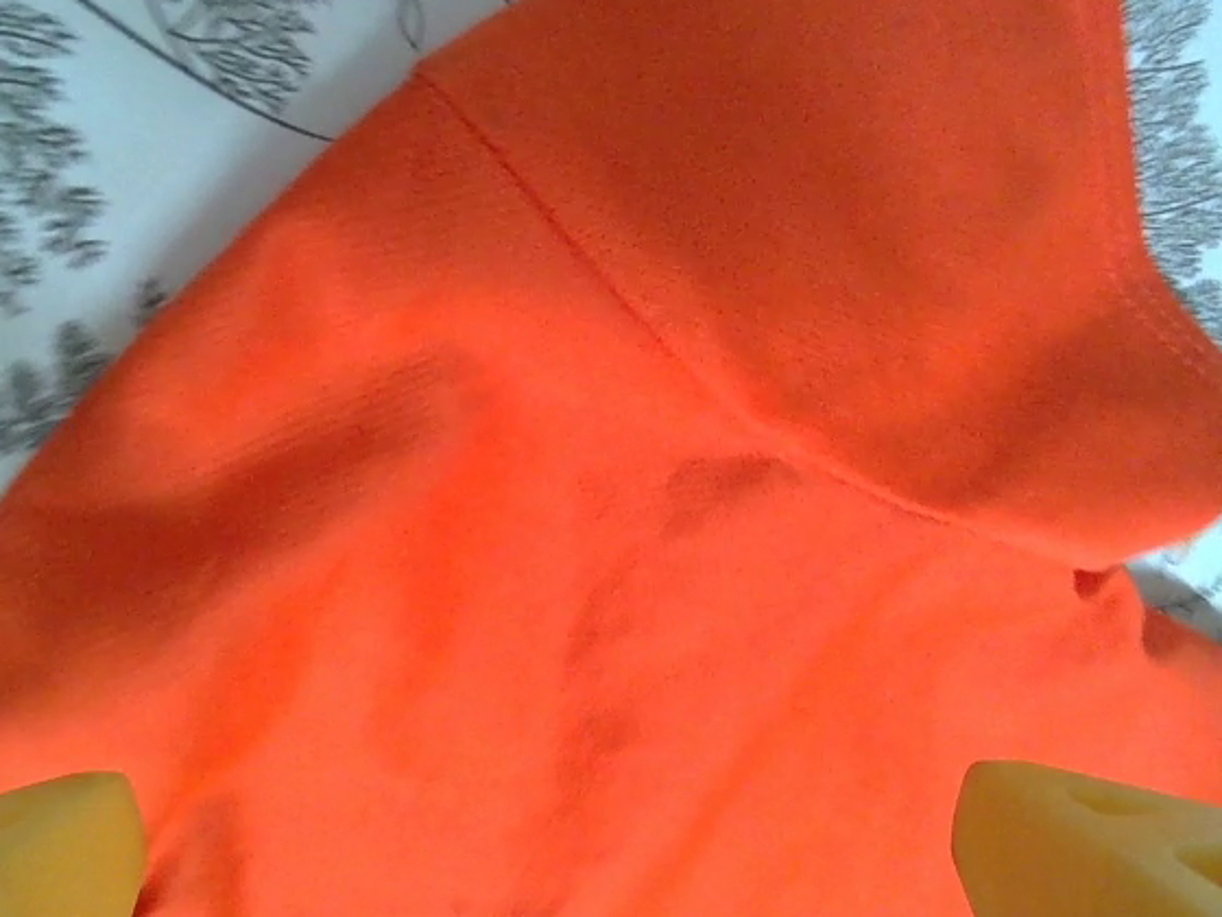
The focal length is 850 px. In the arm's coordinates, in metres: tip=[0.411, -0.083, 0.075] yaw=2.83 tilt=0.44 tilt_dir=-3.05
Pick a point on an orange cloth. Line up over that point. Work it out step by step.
Orange cloth: pixel (550, 570)
Going straight down, the gripper lands at: (409, 613)
Offset right in the image ≈ 0.026 m
Offset up in the image ≈ 0.004 m
Image right, in the arm's axes = (cos(yaw), sin(yaw)) = (cos(2.83), sin(2.83)) = (-0.952, 0.307)
Image up, in the arm's axes = (-sin(yaw), cos(yaw)) = (-0.307, -0.952)
Move = offset right * image right + offset up * image up = 0.026 * (-0.952, 0.307) + 0.004 * (-0.307, -0.952) = (-0.026, 0.004) m
New position = tip + move = (0.411, -0.083) + (-0.026, 0.004) = (0.385, -0.079) m
Distance to move = sqrt((-0.026)^2 + 0.004^2) = 0.026 m
Lined up to begin with (within 0.02 m)? 0.026 >= 0.02, so no
